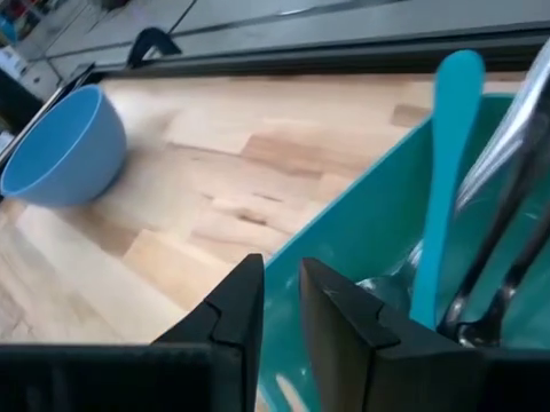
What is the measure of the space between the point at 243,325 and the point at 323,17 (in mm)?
2278

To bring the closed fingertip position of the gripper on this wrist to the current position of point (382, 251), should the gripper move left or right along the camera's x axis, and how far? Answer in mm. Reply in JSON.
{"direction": "right", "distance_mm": 52}

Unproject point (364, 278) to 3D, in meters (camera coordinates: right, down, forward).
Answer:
(0.046, 0.037, 0.195)

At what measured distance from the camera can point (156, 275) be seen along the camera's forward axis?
29.1cm

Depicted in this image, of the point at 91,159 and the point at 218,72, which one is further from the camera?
the point at 218,72

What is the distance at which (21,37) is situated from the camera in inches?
189.44

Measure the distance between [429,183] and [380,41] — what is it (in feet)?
0.498

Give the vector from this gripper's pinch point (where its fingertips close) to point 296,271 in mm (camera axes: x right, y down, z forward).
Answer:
(7, 11, 64)

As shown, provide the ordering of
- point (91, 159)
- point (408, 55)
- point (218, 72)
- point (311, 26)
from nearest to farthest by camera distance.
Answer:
point (408, 55) < point (91, 159) < point (218, 72) < point (311, 26)

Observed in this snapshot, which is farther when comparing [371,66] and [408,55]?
[371,66]

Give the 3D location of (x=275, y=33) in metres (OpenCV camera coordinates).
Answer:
(-0.001, -1.029, 2.225)

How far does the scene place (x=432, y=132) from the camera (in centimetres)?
17.5

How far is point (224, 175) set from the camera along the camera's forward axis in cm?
32.0

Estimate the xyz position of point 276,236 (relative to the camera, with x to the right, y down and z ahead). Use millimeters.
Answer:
(1, 21, 256)

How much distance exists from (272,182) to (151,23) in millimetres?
3700

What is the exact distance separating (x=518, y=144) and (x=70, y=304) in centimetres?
35.0

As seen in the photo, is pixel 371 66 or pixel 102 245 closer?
pixel 371 66

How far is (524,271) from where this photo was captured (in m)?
0.146

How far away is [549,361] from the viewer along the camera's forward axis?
3.7cm

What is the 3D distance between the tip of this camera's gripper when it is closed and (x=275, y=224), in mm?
152

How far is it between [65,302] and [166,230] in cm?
12.2

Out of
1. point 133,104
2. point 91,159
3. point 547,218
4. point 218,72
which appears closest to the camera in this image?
point 547,218

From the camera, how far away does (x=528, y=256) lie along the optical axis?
145 mm

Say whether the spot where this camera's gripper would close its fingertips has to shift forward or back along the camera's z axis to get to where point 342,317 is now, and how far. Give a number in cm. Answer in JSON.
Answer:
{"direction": "back", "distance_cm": 4.0}

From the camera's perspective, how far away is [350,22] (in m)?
1.901

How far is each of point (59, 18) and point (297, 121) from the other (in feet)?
20.138

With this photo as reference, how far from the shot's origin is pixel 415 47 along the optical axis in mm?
269
